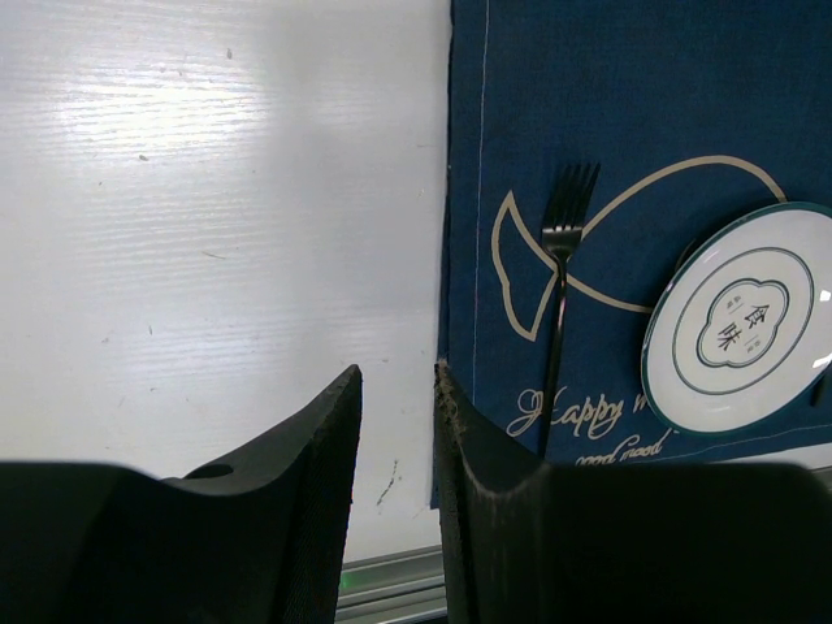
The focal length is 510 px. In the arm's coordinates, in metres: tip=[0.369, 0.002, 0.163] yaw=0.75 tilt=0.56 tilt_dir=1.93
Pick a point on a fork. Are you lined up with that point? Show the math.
Fork: pixel (564, 217)
Going straight down, the gripper lands at: (344, 251)
Error right in the image ≈ 0.131 m
Error up in the image ≈ 0.015 m
Image right, in the arm's axes = (cos(yaw), sin(yaw)) = (cos(0.75), sin(0.75)) = (0.732, 0.682)
Image up, in the arm's axes = (-sin(yaw), cos(yaw)) = (-0.682, 0.732)
Move = error right · image right + error up · image up = 0.131 · (0.732, 0.682) + 0.015 · (-0.682, 0.732) = (0.086, 0.100) m
New position = tip + move = (0.369, 0.002) + (0.086, 0.100) = (0.455, 0.102) m
Length of the move = √(0.086² + 0.100²) = 0.132 m
Lined up (within 0.02 m)? 0.132 ≥ 0.02, so no
